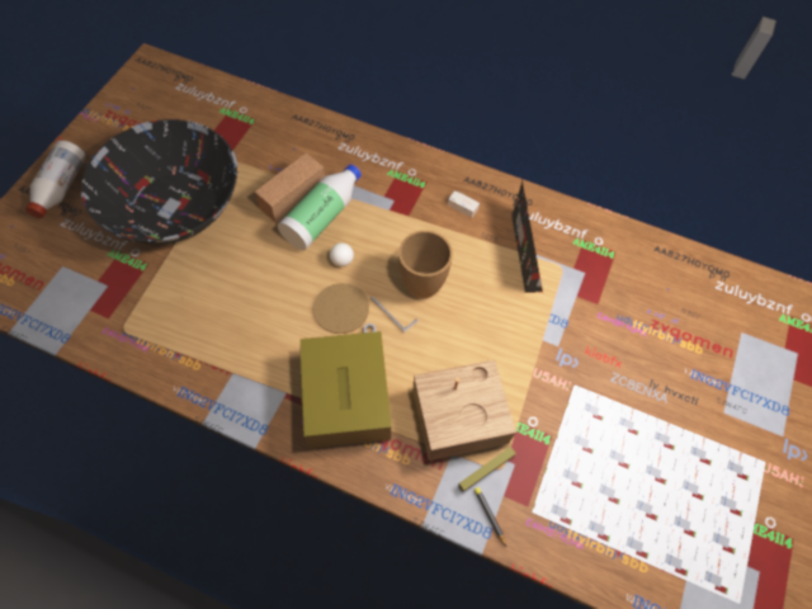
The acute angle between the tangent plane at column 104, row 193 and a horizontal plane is 58°.
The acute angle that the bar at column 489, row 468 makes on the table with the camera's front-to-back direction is 53°.
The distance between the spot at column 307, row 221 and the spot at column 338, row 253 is 73 millimeters.
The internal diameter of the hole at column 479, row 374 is 24 millimeters.
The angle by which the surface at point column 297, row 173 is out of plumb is 90°.
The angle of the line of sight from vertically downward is 27°.
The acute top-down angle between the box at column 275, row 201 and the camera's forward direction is 41°.
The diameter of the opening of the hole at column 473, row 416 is 39 millimeters.
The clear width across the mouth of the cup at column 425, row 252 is 76 millimeters.
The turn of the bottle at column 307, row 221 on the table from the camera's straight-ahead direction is 33°.
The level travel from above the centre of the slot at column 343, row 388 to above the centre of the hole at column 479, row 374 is 200 millimeters.
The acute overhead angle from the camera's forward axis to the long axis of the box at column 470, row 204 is 59°.
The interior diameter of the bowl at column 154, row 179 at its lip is 246 millimeters.
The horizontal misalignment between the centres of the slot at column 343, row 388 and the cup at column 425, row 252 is 240 millimeters.
